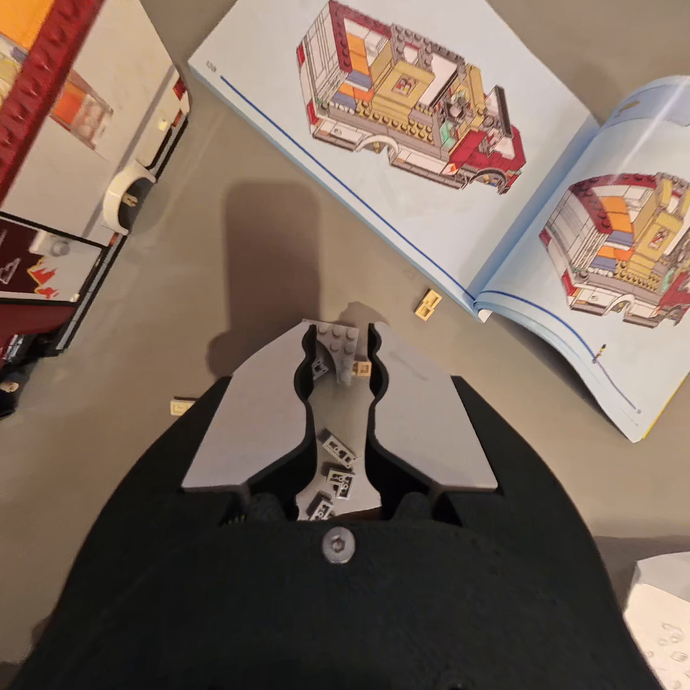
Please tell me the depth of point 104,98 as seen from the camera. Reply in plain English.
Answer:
In camera coordinates, point 104,98 has a depth of 100 millimetres.
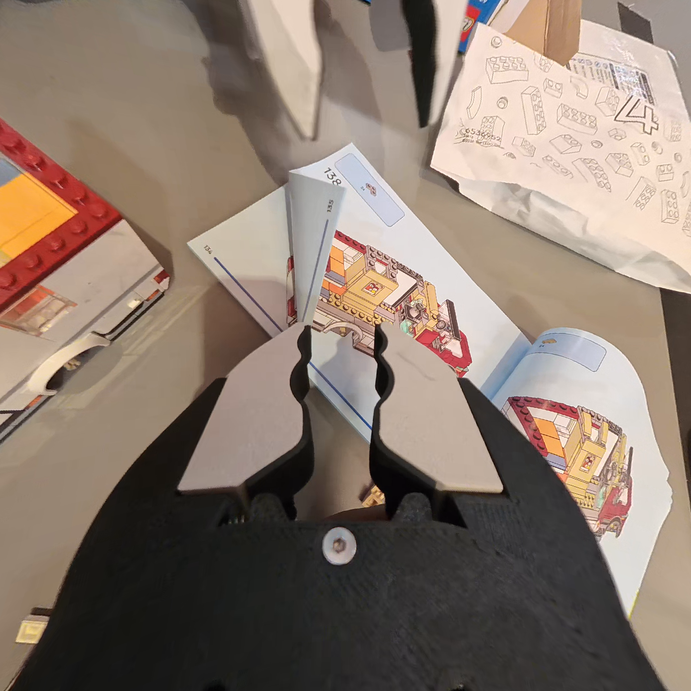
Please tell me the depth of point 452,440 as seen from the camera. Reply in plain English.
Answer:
In camera coordinates, point 452,440 has a depth of 73 millimetres.
